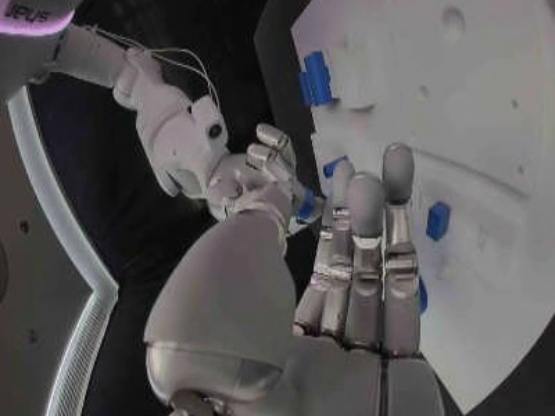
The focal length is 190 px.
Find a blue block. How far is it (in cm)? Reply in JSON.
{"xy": [440, 214], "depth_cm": 11.5}
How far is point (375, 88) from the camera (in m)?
0.160
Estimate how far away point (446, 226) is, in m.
0.120
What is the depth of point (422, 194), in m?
0.146
